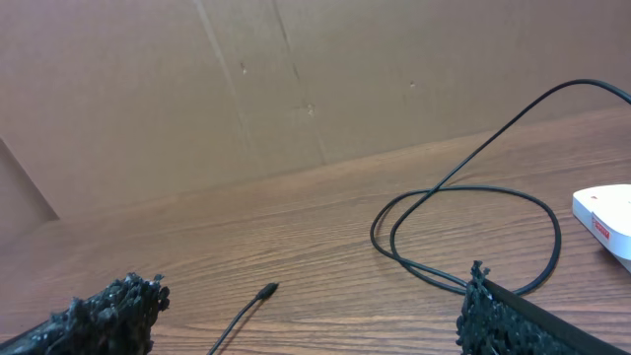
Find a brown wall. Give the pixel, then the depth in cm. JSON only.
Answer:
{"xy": [297, 90], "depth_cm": 61.0}

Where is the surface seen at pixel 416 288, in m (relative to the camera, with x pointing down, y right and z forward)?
(0.112, 0.103, 0.316)

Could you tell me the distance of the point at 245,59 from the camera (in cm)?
60.3

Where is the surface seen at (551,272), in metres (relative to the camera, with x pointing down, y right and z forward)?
(0.087, 0.214, 0.284)

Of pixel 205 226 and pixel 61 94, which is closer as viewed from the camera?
pixel 205 226

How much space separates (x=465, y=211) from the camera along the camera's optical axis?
15.51 inches

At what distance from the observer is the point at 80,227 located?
805 millimetres

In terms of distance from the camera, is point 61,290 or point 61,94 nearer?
point 61,290

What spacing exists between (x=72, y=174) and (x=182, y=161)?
13.38 inches

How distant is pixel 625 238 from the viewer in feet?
0.783

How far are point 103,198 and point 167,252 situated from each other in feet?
1.434

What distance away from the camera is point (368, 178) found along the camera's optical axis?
55.1cm

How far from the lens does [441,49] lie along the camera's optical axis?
529 mm

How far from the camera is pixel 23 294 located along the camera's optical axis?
22.61 inches

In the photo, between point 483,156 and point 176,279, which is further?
point 483,156

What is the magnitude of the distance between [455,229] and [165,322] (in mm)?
367

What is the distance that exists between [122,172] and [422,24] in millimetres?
742

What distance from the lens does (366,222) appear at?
441 mm
